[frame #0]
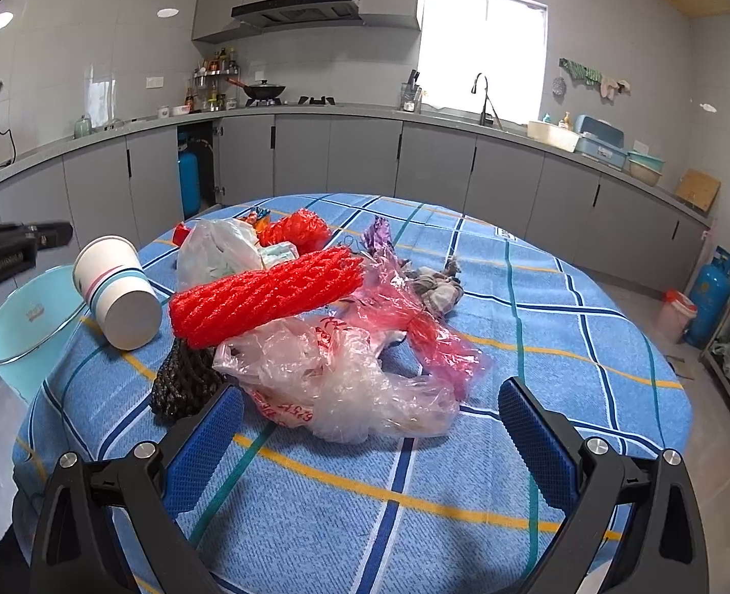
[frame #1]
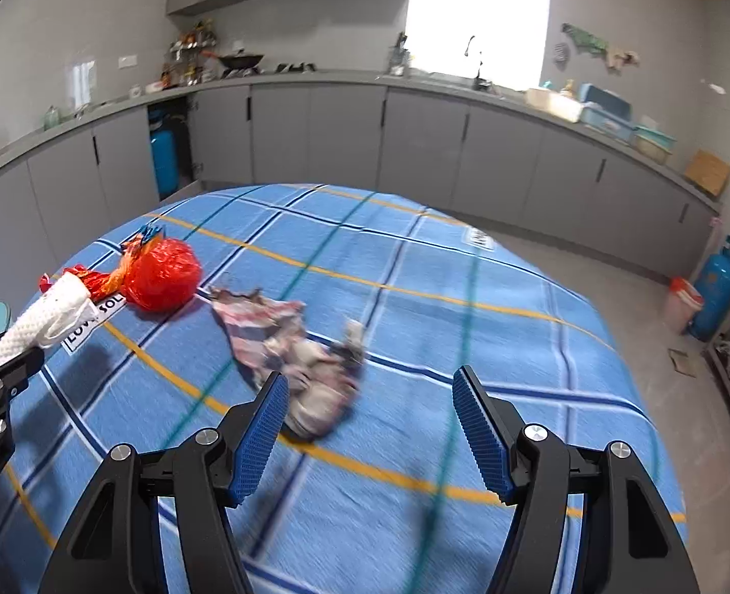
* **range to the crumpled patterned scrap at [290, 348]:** 18.1 centimetres
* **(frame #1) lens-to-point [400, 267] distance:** 30.1 centimetres
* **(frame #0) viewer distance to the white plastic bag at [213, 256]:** 16.3 centimetres
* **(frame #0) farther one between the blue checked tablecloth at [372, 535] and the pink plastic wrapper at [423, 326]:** The pink plastic wrapper
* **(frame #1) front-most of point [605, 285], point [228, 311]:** Point [228, 311]
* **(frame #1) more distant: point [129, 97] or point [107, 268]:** Point [129, 97]
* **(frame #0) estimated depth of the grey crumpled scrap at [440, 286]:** 27.0 centimetres
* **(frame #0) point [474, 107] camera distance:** 189.4 centimetres
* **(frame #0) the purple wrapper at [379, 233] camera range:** 37.9 centimetres
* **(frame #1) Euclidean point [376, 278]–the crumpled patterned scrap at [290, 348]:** 12.8 centimetres
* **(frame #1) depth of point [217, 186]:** 193.0 centimetres
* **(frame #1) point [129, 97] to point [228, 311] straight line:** 204.8 centimetres
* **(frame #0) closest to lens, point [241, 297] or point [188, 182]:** Point [241, 297]
